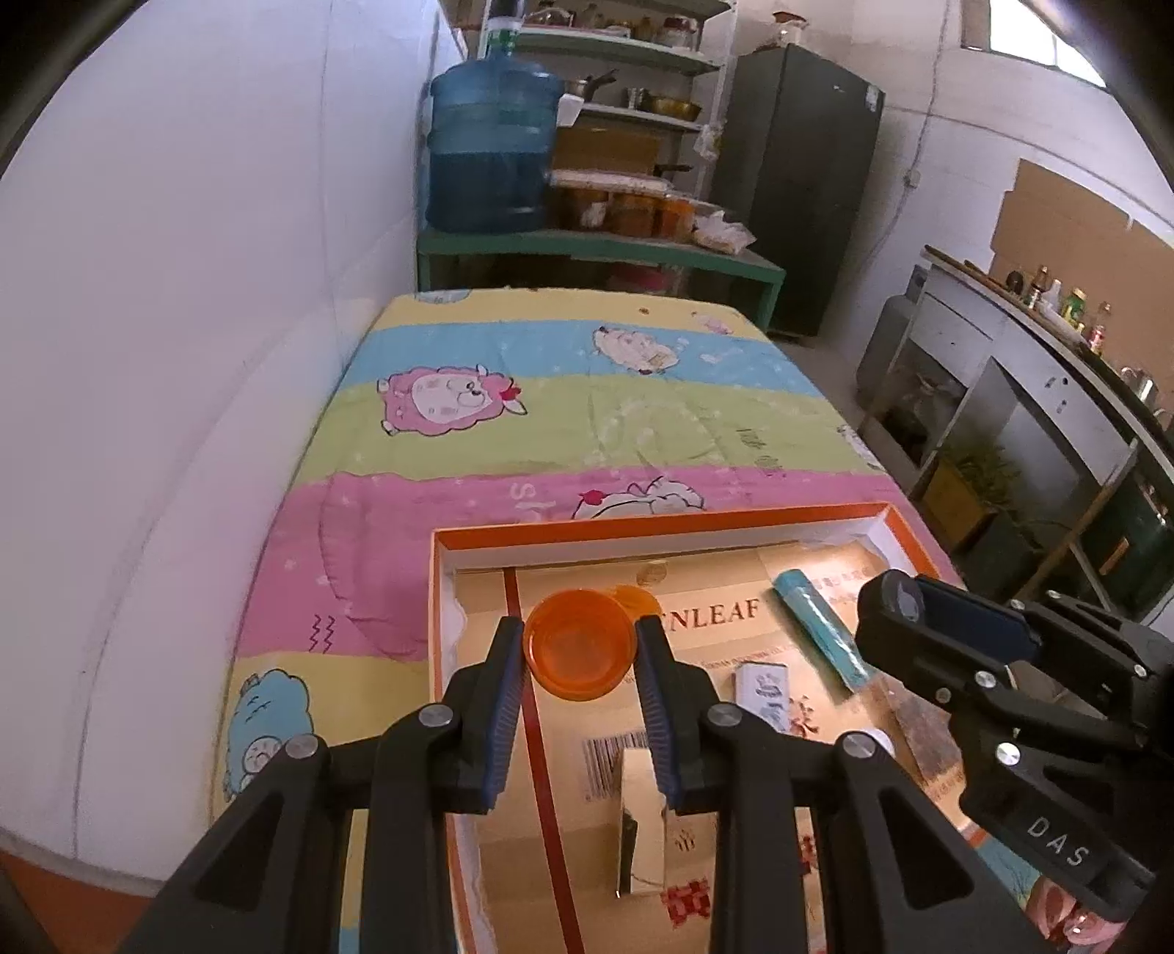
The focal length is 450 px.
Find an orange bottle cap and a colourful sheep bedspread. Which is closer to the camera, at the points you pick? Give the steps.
Orange bottle cap: at (577, 637), depth ~ 12.0 cm
Colourful sheep bedspread: at (503, 405), depth ~ 34.2 cm
Comparison: 12.0 < 34.2
Closer: orange bottle cap
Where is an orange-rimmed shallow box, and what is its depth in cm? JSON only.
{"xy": [532, 866], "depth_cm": 13.2}
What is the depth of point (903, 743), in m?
0.175
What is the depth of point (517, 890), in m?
0.125
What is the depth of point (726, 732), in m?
0.073
